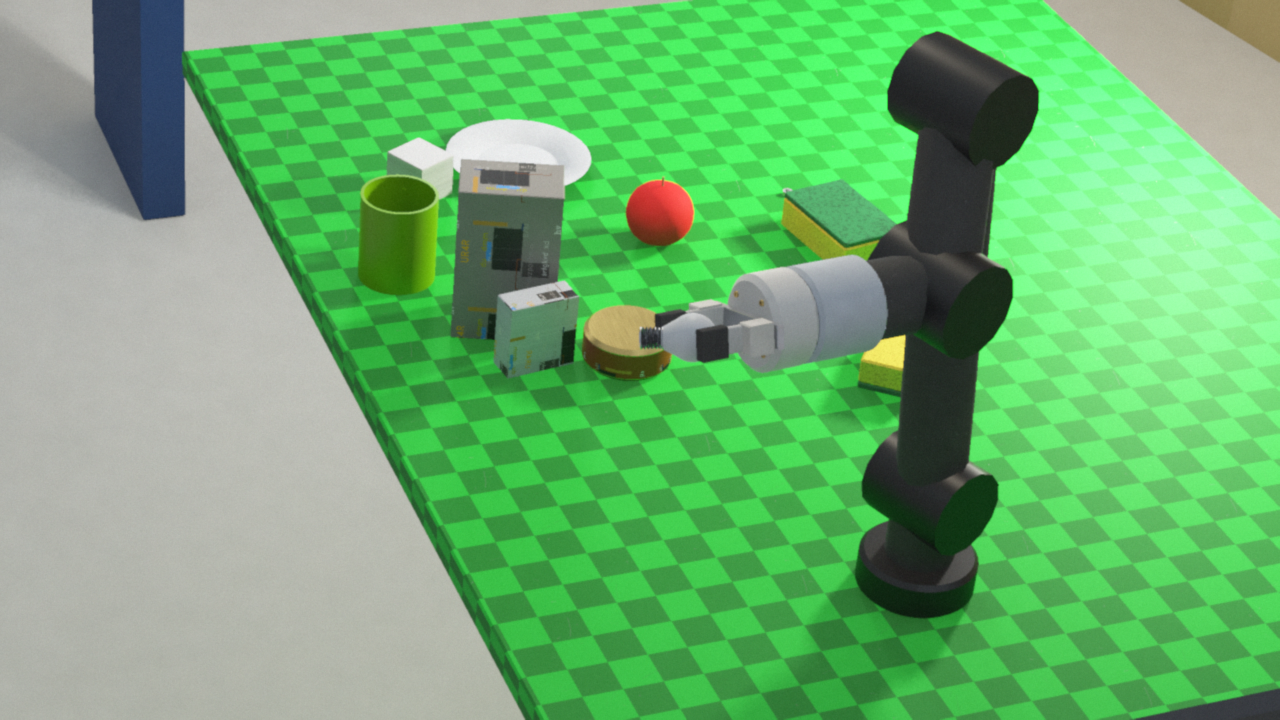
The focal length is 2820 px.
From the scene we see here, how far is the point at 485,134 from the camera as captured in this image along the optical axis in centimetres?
298.9

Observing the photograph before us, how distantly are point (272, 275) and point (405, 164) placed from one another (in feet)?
5.432

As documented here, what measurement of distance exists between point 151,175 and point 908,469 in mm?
2466

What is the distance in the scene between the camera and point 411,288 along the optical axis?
8.957ft

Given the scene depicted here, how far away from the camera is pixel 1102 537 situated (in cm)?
249.5

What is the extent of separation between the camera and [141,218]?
4.589 metres

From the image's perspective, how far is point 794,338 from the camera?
2030 millimetres

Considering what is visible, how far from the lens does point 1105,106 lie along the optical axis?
3.187m

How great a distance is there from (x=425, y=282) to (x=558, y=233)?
18.7 centimetres

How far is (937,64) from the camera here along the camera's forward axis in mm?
2104

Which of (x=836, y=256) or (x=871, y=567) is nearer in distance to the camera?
(x=871, y=567)

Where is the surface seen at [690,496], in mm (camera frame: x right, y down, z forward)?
(45, 121, 2494)

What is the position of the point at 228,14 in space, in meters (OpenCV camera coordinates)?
(-0.761, -0.639, 5.218)

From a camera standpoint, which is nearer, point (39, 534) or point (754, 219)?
point (754, 219)

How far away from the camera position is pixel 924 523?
232.0 cm

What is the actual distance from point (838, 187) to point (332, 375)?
1.523 metres

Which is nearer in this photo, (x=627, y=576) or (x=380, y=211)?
(x=627, y=576)
